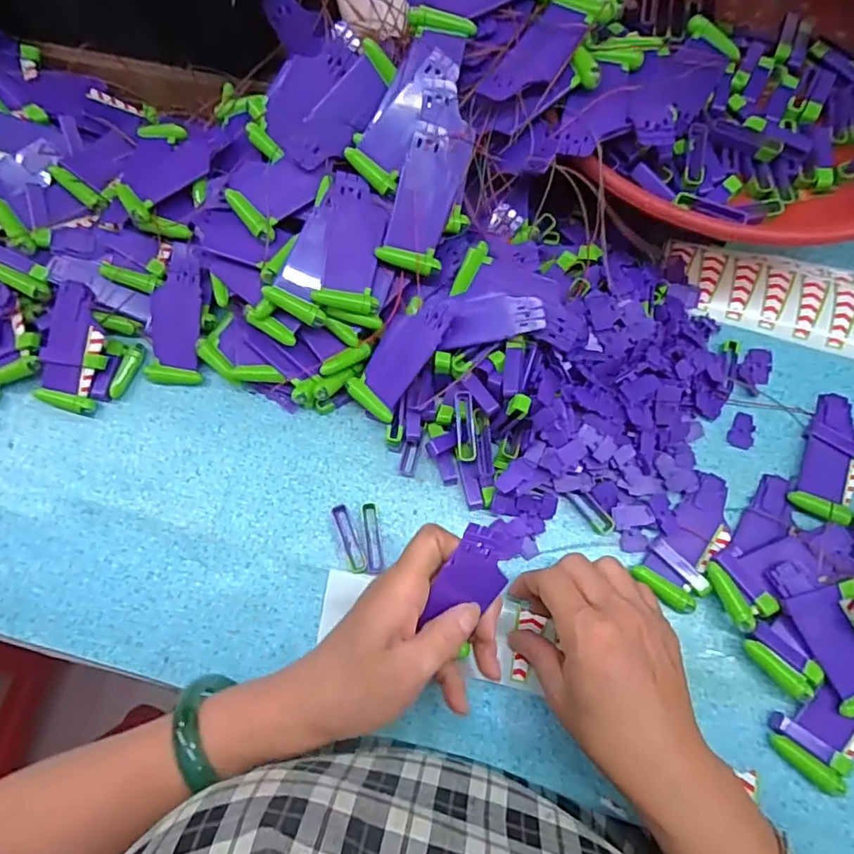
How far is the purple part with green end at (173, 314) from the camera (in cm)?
40.9
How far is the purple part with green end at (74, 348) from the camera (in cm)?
40.2
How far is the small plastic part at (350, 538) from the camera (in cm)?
37.9
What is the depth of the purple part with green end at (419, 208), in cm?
36.4
